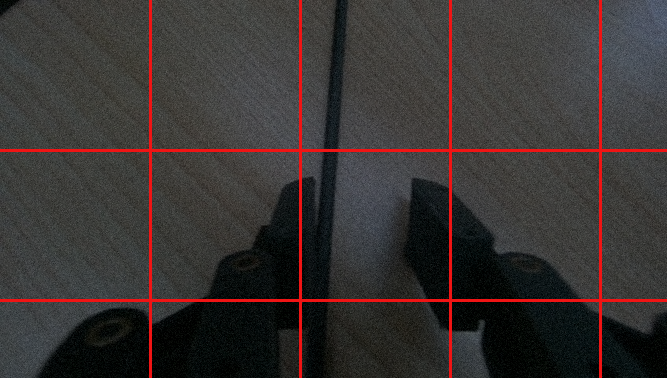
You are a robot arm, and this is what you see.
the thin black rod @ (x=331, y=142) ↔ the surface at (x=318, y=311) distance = 5.6 cm
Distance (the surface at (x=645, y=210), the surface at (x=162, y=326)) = 14.6 cm
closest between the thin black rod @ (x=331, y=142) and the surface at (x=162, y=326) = the surface at (x=162, y=326)
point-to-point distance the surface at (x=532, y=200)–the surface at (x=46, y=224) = 16.3 cm
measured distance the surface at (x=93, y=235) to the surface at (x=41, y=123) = 4.9 cm
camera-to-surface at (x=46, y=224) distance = 11.3 cm
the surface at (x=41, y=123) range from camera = 12.4 cm
